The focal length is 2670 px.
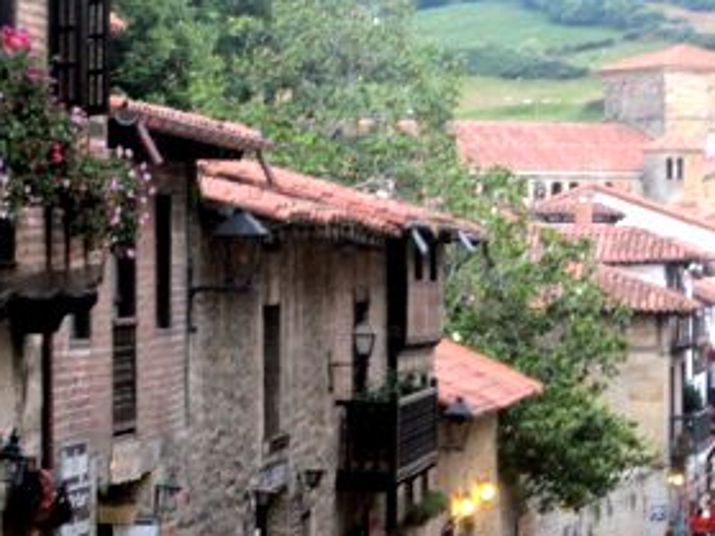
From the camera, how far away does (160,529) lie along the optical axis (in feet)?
79.6

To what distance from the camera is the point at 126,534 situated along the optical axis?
23.1m

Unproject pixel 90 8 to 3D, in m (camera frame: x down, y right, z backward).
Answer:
(-1.92, -1.98, -19.84)

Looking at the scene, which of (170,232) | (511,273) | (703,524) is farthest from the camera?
(703,524)

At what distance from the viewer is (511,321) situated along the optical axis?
154 ft

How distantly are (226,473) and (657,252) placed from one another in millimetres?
50562

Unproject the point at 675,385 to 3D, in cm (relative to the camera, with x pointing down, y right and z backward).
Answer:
(313, 843, -7064)

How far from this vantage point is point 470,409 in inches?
1541

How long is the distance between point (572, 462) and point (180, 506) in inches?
854

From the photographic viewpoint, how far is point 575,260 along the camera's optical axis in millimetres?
46386

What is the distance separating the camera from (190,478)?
25.6 meters

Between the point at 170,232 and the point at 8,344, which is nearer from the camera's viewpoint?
the point at 8,344

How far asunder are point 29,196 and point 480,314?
29.8m

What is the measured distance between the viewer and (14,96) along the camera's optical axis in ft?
57.0

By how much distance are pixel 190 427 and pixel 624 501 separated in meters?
43.1

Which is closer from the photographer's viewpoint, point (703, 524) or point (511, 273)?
point (511, 273)

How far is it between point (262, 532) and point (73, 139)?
1210cm

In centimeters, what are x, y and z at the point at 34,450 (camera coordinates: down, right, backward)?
(142, -251, -2079)

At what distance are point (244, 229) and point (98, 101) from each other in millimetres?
5836

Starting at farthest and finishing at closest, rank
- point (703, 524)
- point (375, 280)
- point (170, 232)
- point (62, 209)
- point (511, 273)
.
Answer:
point (703, 524)
point (511, 273)
point (375, 280)
point (170, 232)
point (62, 209)

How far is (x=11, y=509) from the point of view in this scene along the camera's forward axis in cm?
1992

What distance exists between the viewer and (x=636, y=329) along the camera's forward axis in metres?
68.3
